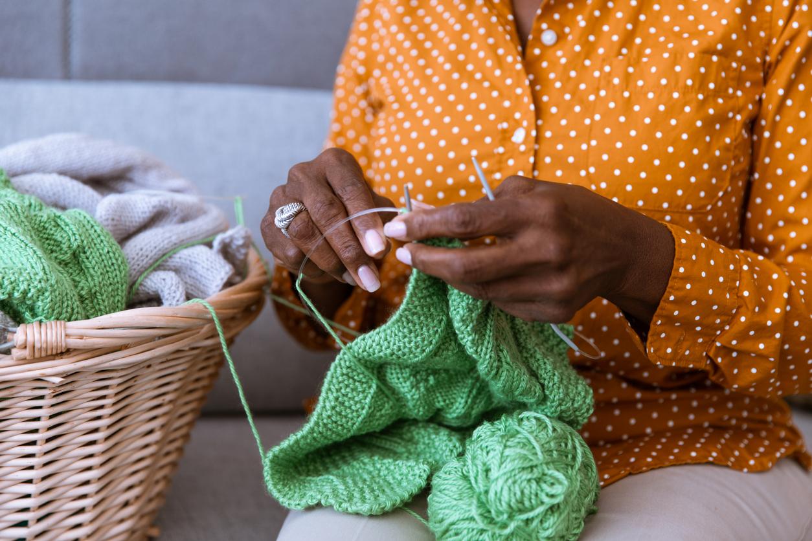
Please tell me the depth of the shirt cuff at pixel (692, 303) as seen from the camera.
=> Approx. 24.6 in
